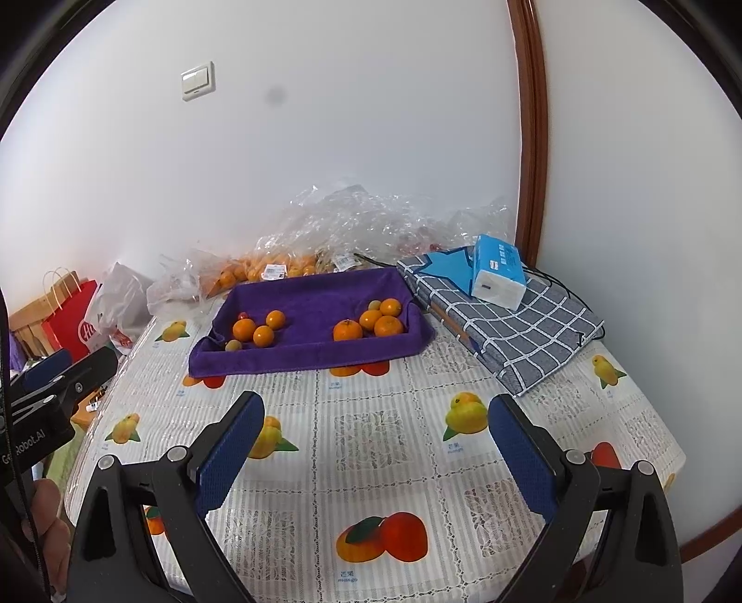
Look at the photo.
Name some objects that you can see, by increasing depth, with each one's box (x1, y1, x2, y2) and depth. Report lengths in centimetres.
orange fruit: [336, 526, 384, 563]; 19.4 cm
orange fruit: [379, 512, 428, 563]; 20.4 cm
gray checkered cloth: [397, 256, 603, 396]; 36.4 cm
orange fruit: [203, 376, 225, 389]; 36.9 cm
orange fruit: [329, 366, 361, 377]; 38.5 cm
orange fruit: [333, 320, 363, 341]; 40.1 cm
orange fruit: [374, 315, 404, 337]; 40.2 cm
orange fruit: [253, 325, 275, 348]; 41.4 cm
orange fruit: [232, 318, 256, 343]; 42.5 cm
orange fruit: [359, 309, 383, 332]; 43.0 cm
orange fruit: [379, 298, 402, 317]; 44.4 cm
orange fruit: [266, 310, 286, 331]; 44.7 cm
purple tray: [189, 268, 435, 378]; 51.1 cm
orange fruit: [219, 270, 237, 289]; 58.7 cm
orange fruit: [233, 264, 247, 282]; 61.5 cm

